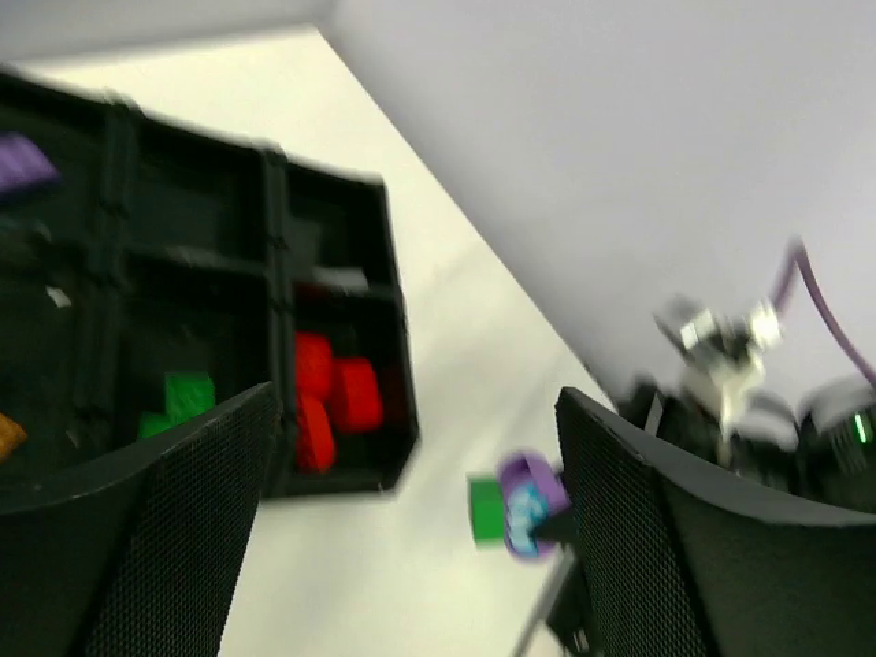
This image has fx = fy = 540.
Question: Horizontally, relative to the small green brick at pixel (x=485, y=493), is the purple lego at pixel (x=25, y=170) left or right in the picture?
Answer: left

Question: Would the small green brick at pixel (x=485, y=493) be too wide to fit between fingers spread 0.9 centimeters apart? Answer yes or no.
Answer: yes

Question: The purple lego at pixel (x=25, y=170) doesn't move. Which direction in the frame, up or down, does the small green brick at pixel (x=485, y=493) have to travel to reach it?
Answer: up

